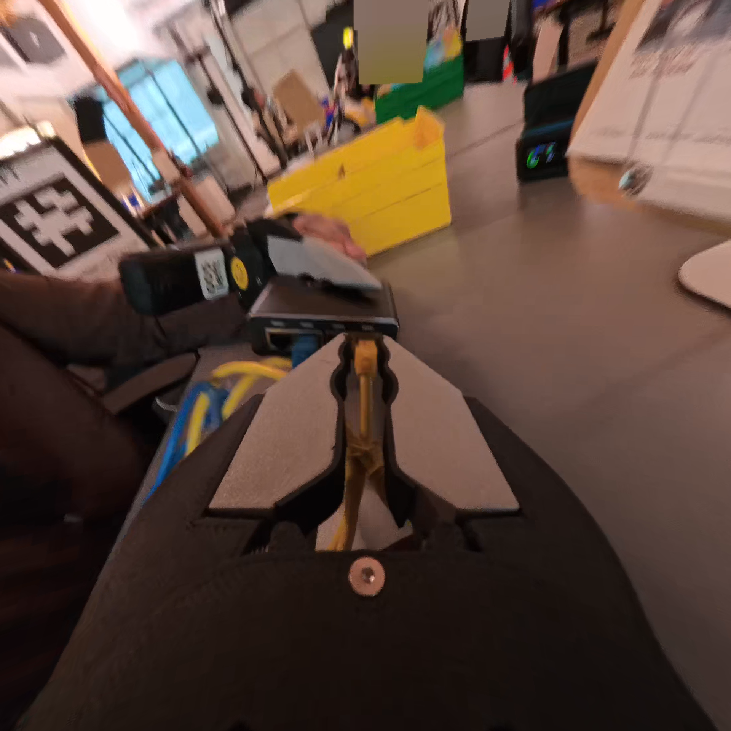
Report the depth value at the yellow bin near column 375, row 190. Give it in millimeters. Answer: 360 mm.
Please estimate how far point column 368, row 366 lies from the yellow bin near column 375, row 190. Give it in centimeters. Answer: 30.9 cm.
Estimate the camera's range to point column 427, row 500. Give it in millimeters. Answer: 66 mm.
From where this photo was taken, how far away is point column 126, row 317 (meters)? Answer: 0.396 m.
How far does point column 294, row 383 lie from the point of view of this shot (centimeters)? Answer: 9.9 cm.
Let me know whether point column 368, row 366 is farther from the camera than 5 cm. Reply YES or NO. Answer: YES.
